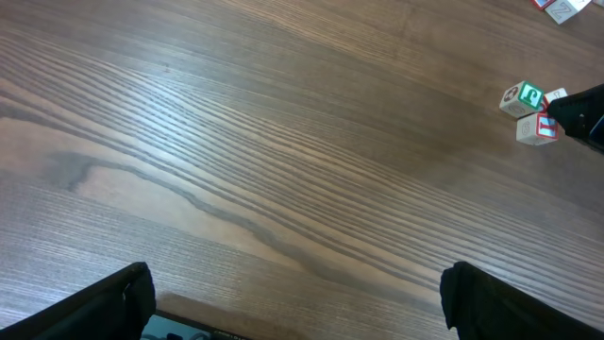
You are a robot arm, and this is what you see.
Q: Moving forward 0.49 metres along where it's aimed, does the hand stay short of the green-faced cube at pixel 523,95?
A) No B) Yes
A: A) No
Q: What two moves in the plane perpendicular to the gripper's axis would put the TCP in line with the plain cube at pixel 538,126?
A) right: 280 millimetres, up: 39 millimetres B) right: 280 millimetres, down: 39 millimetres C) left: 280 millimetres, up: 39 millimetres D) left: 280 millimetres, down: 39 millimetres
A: B) right: 280 millimetres, down: 39 millimetres
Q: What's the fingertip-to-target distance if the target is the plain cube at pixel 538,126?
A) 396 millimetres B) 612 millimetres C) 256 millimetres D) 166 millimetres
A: A) 396 millimetres
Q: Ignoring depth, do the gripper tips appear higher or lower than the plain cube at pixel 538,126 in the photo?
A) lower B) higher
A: A) lower
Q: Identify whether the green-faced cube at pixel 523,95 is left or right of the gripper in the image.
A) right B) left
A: A) right
